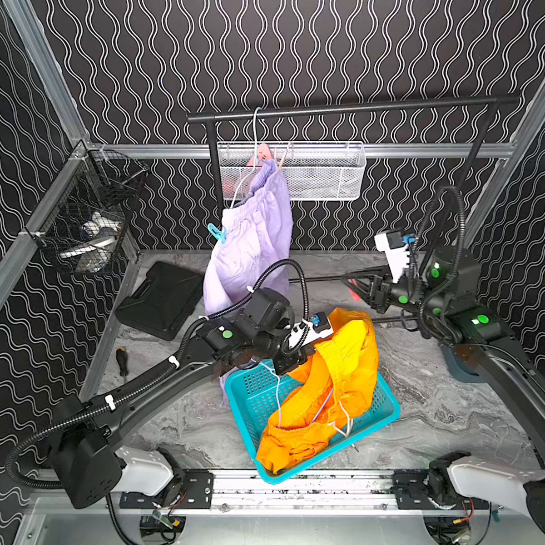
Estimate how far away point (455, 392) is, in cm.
91.0
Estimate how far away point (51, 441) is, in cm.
44.0
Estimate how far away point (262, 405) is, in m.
0.883
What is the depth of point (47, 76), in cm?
79.1
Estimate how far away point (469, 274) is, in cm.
50.6
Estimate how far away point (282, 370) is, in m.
0.662
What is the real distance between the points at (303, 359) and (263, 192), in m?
0.352
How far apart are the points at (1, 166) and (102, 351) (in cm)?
56.6
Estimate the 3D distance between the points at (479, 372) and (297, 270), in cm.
32.9
